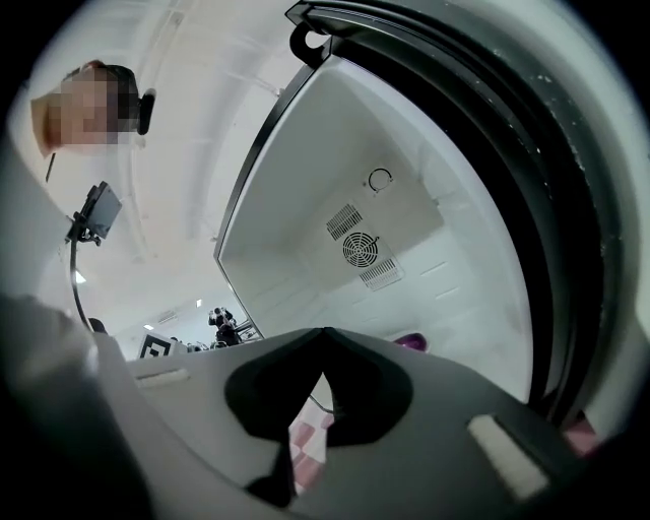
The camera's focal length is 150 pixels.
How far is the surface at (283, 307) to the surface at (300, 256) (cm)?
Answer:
around 16 cm
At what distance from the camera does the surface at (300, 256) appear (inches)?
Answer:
around 18 in
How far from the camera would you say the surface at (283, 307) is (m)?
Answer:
around 0.36 m
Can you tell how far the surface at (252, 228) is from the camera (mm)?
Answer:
around 272 mm
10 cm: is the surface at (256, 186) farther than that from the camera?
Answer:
yes
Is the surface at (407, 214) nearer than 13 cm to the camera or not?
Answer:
no
